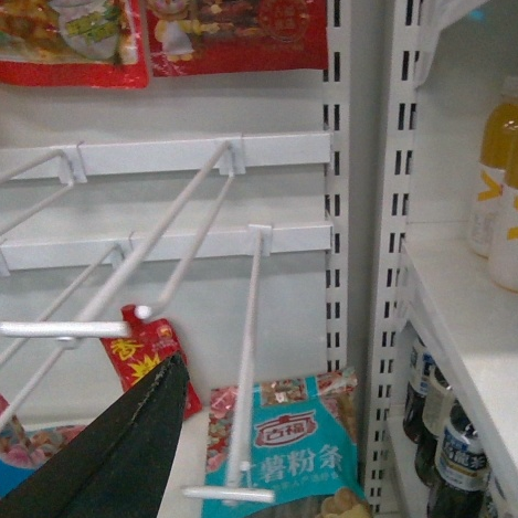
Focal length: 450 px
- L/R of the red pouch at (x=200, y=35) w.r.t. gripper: left
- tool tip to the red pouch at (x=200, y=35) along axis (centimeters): 33.8
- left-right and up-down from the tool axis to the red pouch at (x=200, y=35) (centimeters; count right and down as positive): (-11.0, -5.3)
